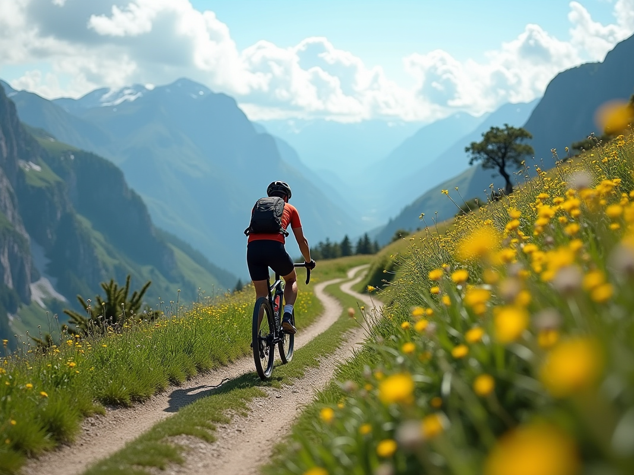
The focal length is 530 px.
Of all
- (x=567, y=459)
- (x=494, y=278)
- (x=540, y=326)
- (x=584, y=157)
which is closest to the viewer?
(x=567, y=459)

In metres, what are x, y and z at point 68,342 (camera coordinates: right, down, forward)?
(-4.25, 1.80, 9.03)

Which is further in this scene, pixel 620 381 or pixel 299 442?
pixel 299 442

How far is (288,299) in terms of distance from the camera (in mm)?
10467

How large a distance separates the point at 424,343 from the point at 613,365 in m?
2.53

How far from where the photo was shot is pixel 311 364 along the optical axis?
39.7 ft

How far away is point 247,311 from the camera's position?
1602 cm

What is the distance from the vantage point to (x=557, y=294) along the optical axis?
12.8ft

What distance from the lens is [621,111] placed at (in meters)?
4.61

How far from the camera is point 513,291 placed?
261cm

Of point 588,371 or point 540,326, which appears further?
point 540,326

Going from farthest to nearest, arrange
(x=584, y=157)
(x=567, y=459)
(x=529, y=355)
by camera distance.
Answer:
(x=584, y=157) → (x=529, y=355) → (x=567, y=459)

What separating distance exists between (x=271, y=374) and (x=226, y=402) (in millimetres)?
2236

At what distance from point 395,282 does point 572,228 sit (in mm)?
7200

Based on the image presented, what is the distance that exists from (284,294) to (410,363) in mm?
6174

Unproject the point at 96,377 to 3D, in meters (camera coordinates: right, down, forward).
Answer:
(-3.40, 2.16, 8.18)

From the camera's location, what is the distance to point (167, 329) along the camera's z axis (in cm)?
1155

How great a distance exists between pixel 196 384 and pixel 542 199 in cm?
742

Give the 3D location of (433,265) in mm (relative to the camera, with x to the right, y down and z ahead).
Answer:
(1907, 454, 8789)

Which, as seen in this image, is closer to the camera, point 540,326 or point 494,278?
point 540,326

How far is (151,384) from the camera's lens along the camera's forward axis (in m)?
9.13

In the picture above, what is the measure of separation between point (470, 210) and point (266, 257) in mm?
4115

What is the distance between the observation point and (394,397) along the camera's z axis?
2417mm
